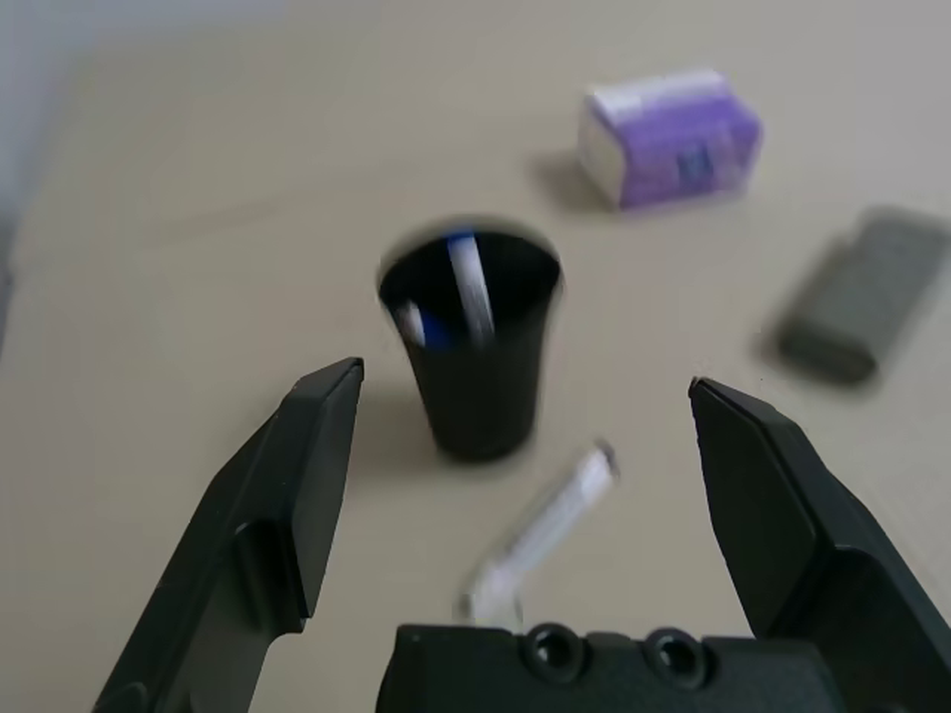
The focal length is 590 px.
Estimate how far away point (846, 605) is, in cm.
7.8
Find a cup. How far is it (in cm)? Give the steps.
Pixel: (476, 349)
Edges: (410, 365), (550, 311)
Span in pixels = sqrt((550 - 410)^2 + (365 - 311)^2) = 150 px
True span: about 6.8 cm
Depth = focal length * true span / span in pixels = 590 * 6.8 / 150 = 26.7 cm
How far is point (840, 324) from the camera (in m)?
0.360
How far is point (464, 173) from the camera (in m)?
0.566
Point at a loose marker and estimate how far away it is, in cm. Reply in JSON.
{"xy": [541, 528], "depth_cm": 31.7}
